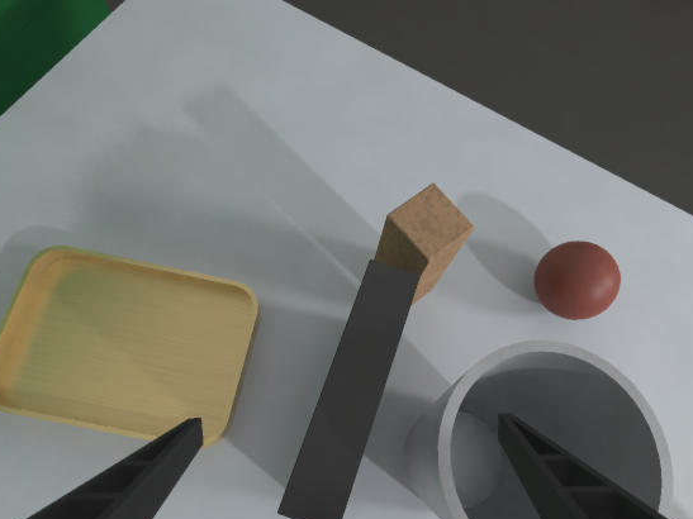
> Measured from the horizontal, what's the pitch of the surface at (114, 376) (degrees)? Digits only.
0
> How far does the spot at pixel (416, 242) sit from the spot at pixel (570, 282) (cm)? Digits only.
12.7
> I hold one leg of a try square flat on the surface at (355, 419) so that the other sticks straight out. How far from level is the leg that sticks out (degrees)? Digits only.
90
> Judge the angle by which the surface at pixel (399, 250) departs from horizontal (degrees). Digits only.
90
